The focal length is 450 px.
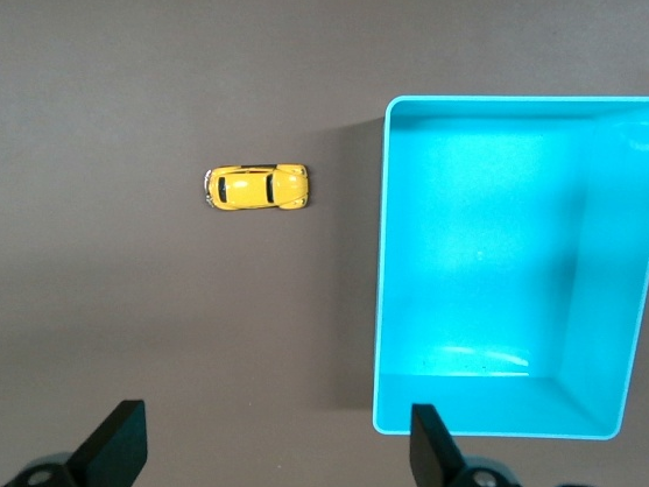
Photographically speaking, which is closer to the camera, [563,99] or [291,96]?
[563,99]

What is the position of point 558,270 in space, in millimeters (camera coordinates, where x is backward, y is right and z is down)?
(-510, 263, 31)

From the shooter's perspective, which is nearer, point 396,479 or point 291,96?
point 291,96

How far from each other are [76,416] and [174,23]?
1.602ft

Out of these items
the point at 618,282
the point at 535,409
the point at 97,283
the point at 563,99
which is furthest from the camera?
the point at 97,283

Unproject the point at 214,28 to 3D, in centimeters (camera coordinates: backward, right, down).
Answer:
(-46.1, -11.3, -22.1)

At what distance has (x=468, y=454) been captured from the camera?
0.565 meters

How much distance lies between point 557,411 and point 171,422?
0.451m

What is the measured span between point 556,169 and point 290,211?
289mm

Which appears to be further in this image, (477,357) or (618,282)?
(477,357)

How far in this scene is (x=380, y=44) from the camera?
1.517ft

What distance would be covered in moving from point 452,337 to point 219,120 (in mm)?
360

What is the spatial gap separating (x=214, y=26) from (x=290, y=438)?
1.596 ft

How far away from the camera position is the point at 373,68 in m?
0.468

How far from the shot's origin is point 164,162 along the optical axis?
0.492m

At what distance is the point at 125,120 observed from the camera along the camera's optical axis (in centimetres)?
48.2

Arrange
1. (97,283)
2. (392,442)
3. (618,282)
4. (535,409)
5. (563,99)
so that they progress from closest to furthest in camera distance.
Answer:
(563,99) → (618,282) → (535,409) → (97,283) → (392,442)

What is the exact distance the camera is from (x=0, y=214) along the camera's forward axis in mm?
506

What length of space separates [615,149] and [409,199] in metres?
0.204

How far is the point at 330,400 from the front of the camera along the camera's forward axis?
552mm

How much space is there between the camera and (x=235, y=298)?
1.722ft

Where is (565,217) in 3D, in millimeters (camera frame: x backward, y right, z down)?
(-497, 263, -29)

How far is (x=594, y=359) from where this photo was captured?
0.473 meters
